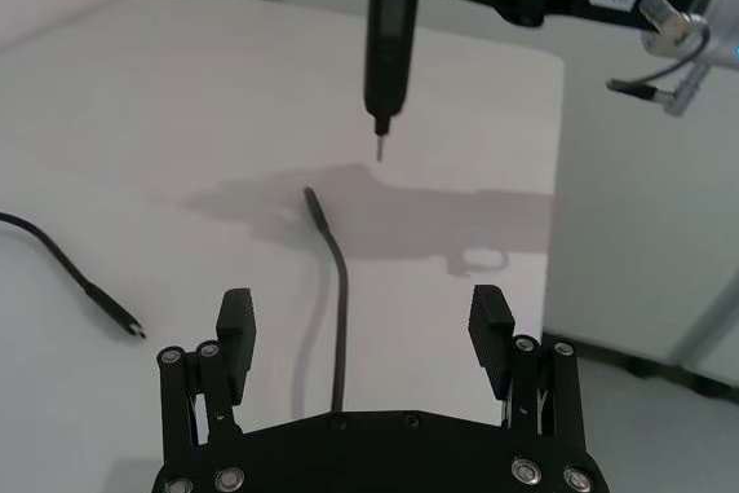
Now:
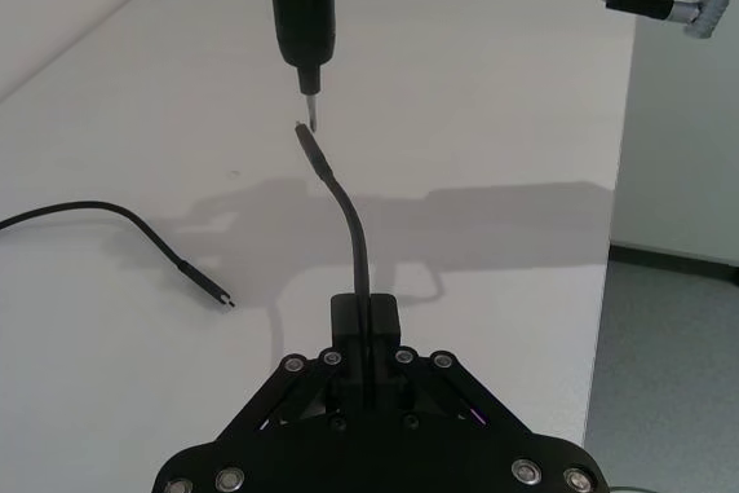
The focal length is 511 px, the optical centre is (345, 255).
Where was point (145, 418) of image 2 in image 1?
[19, 459]
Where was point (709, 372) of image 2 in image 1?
[609, 455]
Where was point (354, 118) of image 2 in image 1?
[295, 163]
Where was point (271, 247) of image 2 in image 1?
[196, 279]
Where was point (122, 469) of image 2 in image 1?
out of view
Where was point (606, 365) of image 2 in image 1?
hidden
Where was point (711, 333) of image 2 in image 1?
[610, 417]
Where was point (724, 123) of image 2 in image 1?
[622, 222]
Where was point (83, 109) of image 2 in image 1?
[1, 120]
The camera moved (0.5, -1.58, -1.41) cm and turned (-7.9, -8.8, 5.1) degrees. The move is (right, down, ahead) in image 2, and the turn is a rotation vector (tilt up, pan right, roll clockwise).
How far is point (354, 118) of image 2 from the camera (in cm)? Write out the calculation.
Same point in image 1: (295, 163)
Lens distortion: small
With the camera's turn undone = (295, 163) rotated by (7.9, 8.8, -5.1) degrees = (362, 90)
Parallax in y = 90 - 118 = -28 px
Pixels from centre = 90 - 255 = -165 px
Depth = (focal length * move down - pixels from centre * move ahead) / parallax = (511 * (-1.58) - (-165) * (-1.41)) / (-28) = (-807.38 - 232.65) / (-28) = -1040.03 / (-28) = 37.1 cm
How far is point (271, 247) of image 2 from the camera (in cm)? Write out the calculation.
Same point in image 1: (196, 279)
Lens distortion: small
With the camera's turn undone = (196, 279) rotated by (7.9, 8.8, -5.1) degrees = (278, 218)
Parallax in y = 218 - 247 = -29 px
Pixels from centre = 218 - 255 = -37 px
Depth = (focal length * move down - pixels from centre * move ahead) / parallax = (511 * (-1.58) - (-37) * (-1.41)) / (-29) = (-807.38 - 52.17) / (-29) = -859.55 / (-29) = 29.6 cm
